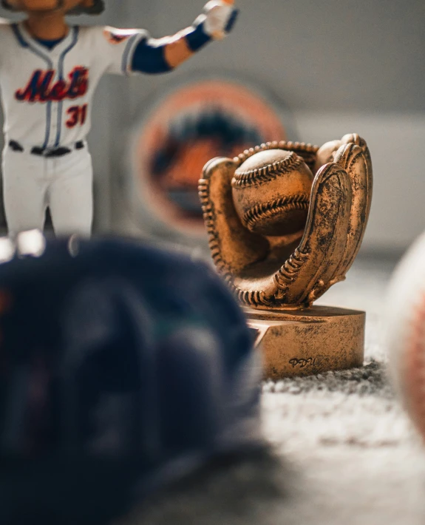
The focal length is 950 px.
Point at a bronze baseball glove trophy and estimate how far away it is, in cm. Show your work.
Location: (293, 245)
Edges: (281, 143), (306, 373)
Size in the image = √((306 - 281)² + (373 - 143)²) = 231 px
Actual size ≈ 12.0 cm
Distance = focal length · actual size / size in the image = 950 · 12.0 / 231 = 49.4 cm
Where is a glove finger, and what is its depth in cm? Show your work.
Location: (318, 239)
Edges: (298, 303), (341, 167)
Size in the image = √((341 - 298)² + (303 - 167)²) = 143 px
Actual size ≈ 7.1 cm
Distance = focal length · actual size / size in the image = 950 · 7.1 / 143 = 47.2 cm
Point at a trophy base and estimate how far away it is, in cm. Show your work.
Location: (308, 340)
Edges: (255, 340), (363, 340)
Size in the image = 363 - 255 = 108 px
Actual size ≈ 5.4 cm
Distance = focal length · actual size / size in the image = 950 · 5.4 / 108 = 47.5 cm
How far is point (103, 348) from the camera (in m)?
0.330
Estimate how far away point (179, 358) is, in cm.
34.1
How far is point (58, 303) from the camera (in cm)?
33.2
